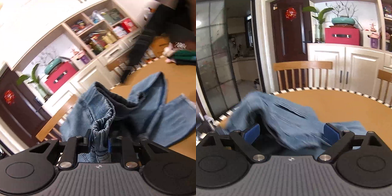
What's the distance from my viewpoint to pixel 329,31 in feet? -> Maybe 3 ft.
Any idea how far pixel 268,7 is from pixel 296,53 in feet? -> Best guess: 4 ft.
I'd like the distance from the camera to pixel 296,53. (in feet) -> Depth: 6 ft.
